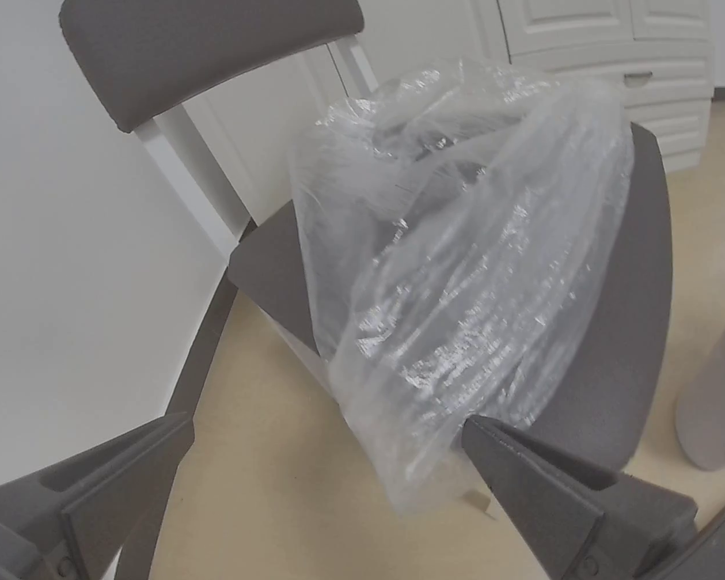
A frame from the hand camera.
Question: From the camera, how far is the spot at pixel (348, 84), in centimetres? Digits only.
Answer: 61

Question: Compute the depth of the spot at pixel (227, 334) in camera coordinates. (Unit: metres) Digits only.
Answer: 0.89

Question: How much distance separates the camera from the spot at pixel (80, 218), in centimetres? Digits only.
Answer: 48

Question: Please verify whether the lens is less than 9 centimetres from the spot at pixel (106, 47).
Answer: No.

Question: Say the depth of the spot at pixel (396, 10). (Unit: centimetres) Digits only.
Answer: 48

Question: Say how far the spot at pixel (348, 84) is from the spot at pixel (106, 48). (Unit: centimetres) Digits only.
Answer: 55

